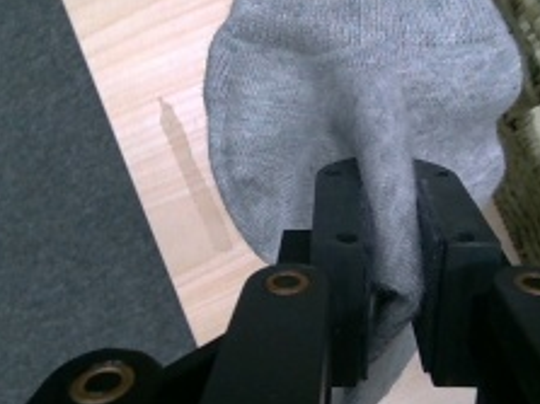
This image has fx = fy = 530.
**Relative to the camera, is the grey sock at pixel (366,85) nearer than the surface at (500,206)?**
yes

